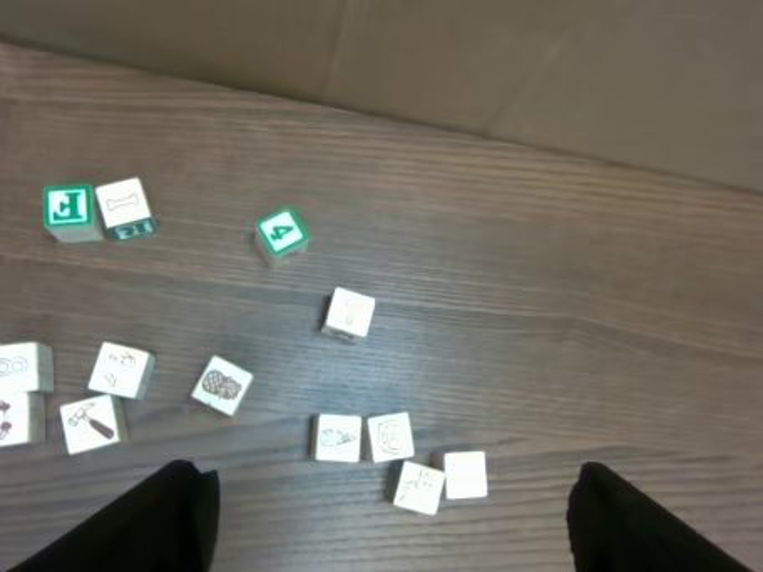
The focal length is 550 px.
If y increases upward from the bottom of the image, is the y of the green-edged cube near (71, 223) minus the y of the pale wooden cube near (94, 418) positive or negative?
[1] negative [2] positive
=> 2
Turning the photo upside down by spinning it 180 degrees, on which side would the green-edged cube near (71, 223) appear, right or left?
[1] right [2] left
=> 1
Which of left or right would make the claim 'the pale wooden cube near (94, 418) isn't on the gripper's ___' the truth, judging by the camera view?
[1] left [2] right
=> 2
